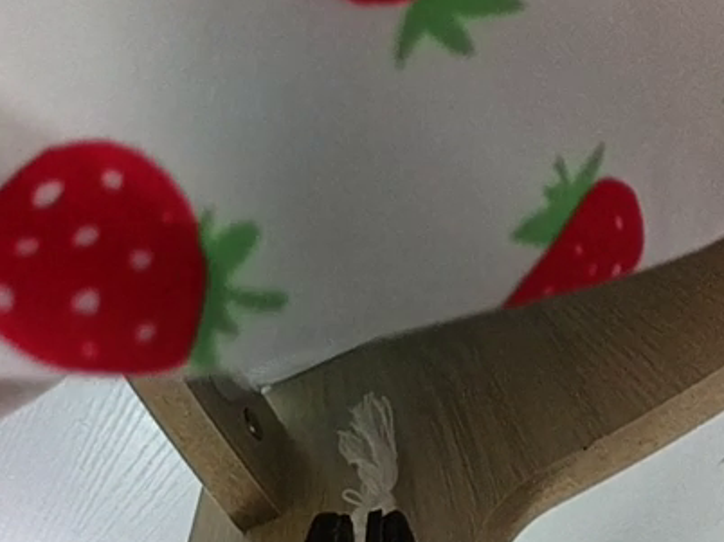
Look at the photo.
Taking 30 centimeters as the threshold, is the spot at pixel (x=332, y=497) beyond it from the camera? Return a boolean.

false

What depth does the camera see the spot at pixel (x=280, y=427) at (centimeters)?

17.5 centimeters

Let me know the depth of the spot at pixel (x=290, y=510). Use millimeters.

148 millimeters

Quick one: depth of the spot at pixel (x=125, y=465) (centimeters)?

23.3 centimeters

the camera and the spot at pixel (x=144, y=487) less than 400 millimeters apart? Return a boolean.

true

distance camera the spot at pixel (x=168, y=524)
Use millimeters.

241 millimeters

